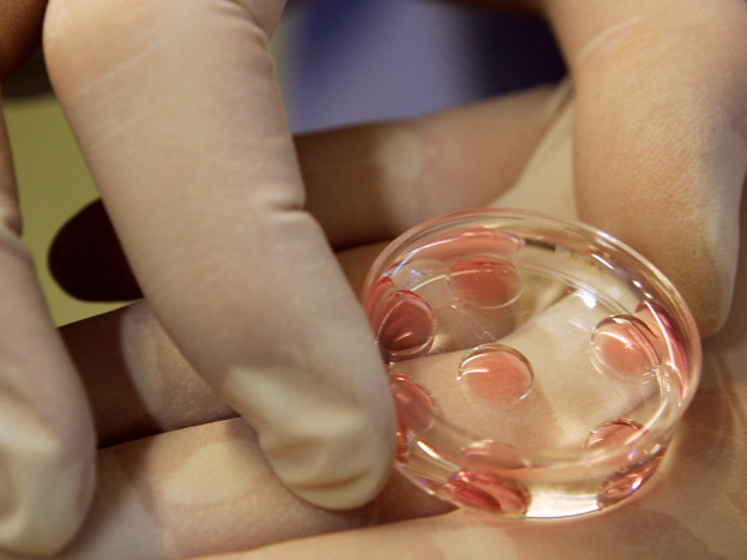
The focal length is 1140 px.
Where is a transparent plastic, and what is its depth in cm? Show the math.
Position in the image: (530, 361)
Edge pixels: (377, 260), (664, 450)
Size in the image = √((664 − 377)² + (450 − 260)²) = 344 px
True size ≈ 3.4 cm
Distance from the camera = focal length × true size ÷ size in the image = 1140 × 3.4 ÷ 344 = 11.3 cm
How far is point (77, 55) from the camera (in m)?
0.10
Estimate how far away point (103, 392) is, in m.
0.11
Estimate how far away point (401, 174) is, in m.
0.13
